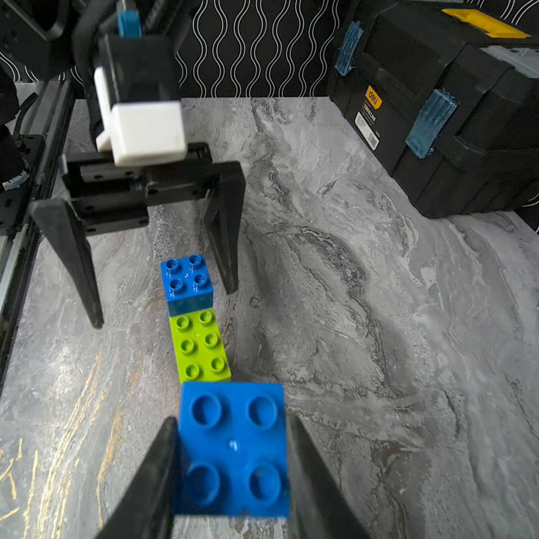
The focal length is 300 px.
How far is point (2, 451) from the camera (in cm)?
24.5
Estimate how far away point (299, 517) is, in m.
0.075
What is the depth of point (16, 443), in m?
0.249
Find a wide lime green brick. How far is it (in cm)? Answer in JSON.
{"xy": [200, 354], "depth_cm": 19.7}
